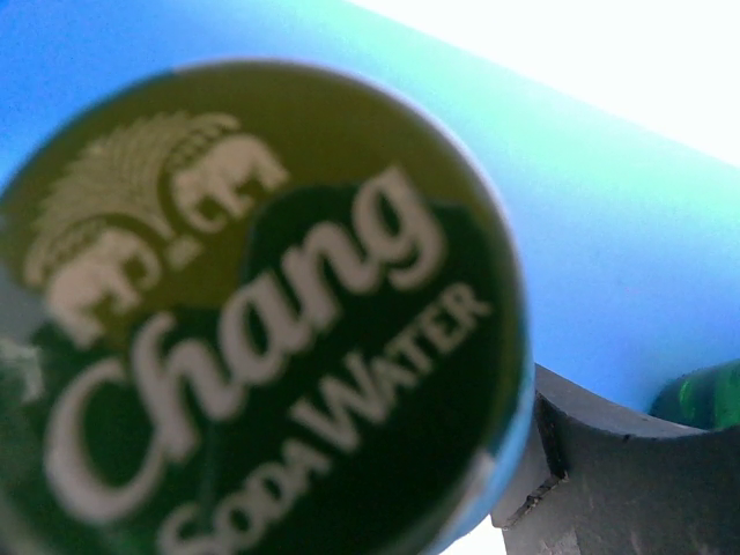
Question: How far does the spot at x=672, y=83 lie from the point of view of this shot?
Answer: 23.7 centimeters

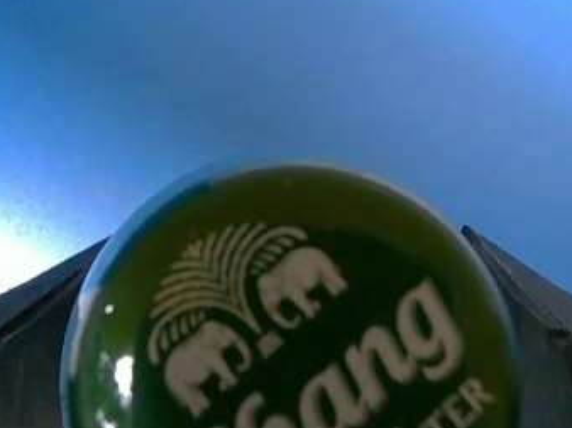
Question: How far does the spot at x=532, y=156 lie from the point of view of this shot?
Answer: 21.2 centimeters

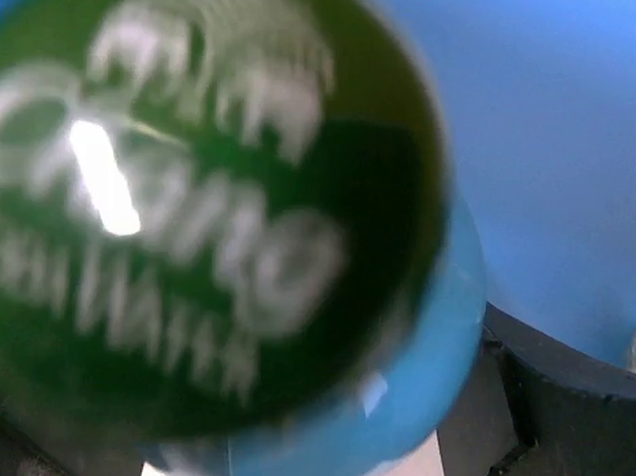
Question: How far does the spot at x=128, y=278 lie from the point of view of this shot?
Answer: 6.8 centimeters

